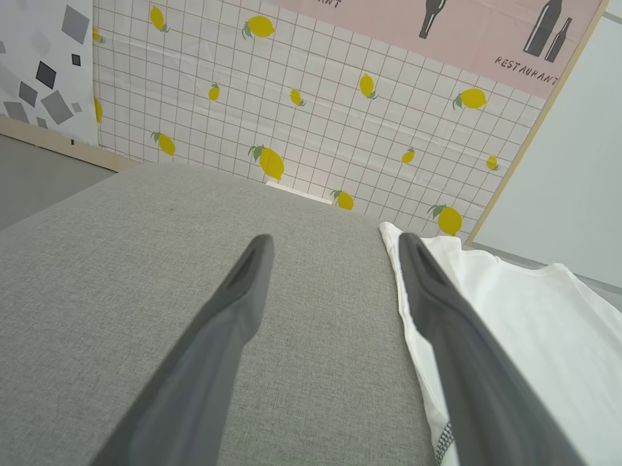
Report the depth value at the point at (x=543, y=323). 0.345m.
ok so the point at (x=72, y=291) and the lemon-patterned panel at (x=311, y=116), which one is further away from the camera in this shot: The lemon-patterned panel.
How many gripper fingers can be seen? There are two gripper fingers.
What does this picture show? Two dark gripper fingers reach over a grey fabric-like surface with a white cloth on the right and a lemon-patterned backdrop behind.
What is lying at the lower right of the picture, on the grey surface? A white cloth
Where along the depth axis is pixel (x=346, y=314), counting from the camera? 0.283m.
